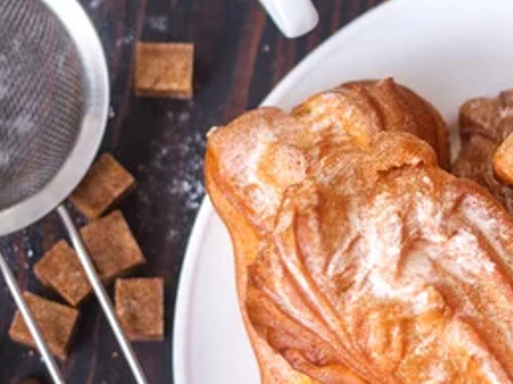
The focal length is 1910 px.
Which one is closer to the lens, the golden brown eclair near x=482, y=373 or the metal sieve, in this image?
the golden brown eclair
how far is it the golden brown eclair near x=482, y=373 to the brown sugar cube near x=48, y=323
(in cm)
17.7 cm
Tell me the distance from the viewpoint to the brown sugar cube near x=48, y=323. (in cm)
59.9 cm
